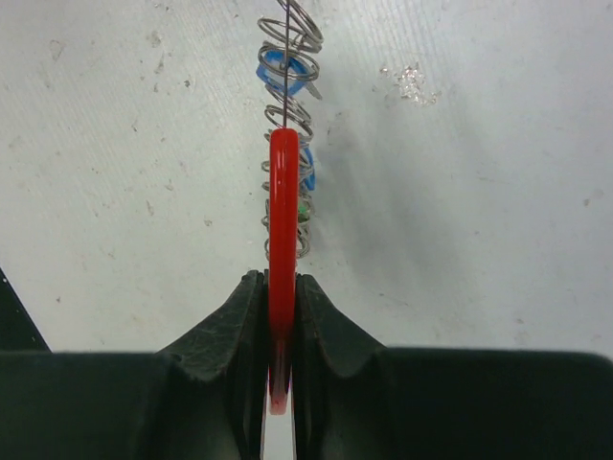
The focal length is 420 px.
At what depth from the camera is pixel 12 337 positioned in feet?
1.166

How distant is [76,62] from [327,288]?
0.230 metres

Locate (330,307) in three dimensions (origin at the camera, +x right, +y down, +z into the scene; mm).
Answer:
(6, 19, 106)

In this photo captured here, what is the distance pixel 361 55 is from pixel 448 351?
0.238 metres

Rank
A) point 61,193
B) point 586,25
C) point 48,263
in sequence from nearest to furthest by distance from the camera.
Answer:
point 586,25 → point 61,193 → point 48,263

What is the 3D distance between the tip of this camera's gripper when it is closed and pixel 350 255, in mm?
141

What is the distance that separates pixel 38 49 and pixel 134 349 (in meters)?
0.236

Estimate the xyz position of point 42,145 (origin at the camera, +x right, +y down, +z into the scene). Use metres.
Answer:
(-0.193, -0.062, 0.293)

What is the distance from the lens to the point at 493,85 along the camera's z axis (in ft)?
0.786

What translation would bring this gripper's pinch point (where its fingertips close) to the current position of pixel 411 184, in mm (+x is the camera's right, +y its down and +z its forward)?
(75, -46, 115)

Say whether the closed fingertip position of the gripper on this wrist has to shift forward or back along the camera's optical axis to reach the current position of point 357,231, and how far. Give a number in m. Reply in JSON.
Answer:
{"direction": "forward", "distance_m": 0.130}

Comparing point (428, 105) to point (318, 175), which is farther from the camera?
point (318, 175)

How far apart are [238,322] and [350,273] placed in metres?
0.201

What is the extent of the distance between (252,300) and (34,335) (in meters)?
0.338

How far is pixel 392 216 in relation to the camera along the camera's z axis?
10.71 inches

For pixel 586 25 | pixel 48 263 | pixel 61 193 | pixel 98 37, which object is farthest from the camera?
pixel 48 263

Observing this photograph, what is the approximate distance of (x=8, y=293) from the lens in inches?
13.43

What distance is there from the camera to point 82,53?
10.51 inches

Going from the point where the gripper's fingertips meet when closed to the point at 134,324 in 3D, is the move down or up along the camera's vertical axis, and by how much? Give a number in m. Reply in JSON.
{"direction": "down", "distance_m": 0.059}

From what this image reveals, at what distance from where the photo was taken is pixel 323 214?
278 mm

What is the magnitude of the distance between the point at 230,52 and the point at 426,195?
0.151 m

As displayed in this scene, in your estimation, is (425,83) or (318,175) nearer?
(425,83)

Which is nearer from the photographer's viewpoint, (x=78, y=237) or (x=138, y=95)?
(x=138, y=95)

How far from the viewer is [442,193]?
0.263 metres

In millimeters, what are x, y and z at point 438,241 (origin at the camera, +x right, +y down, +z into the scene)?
(85, 7, 273)

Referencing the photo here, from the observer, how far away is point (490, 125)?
9.70 inches

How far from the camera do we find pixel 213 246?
298 millimetres
